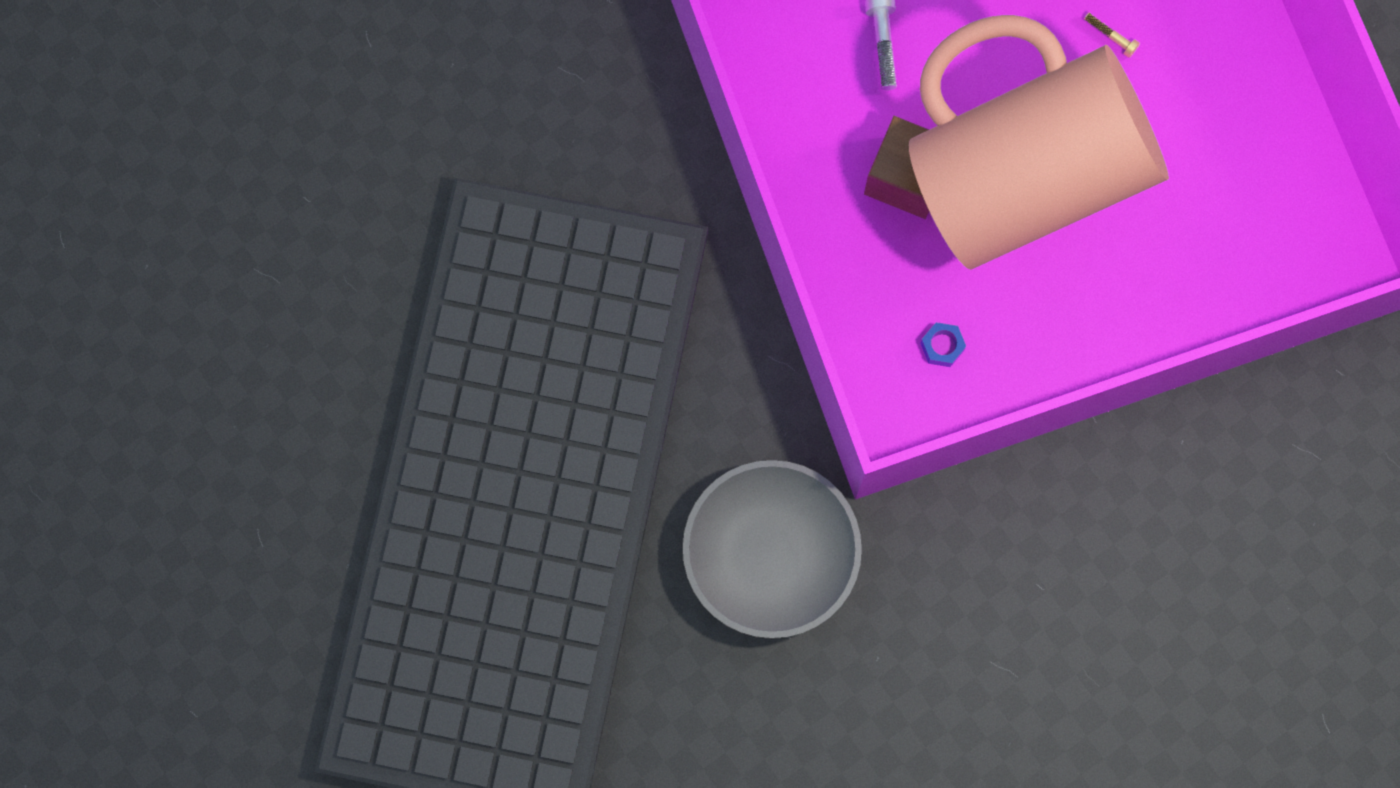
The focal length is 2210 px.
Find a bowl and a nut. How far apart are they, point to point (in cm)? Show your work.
Bowl: at (772, 549), depth ≈ 108.2 cm
Nut: at (949, 332), depth ≈ 109.6 cm
Difference across the image ≈ 13.8 cm
Depth difference = 109.6 − 108.2 = 1.4 cm
Distance = √(difference across the image² + depth difference²) = √(13.8² + 1.4²) = 13.9 cm
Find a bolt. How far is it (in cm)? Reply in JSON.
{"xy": [1113, 35], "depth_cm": 112.8}
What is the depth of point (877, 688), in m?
1.072
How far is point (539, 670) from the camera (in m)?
1.058
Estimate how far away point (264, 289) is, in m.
1.115
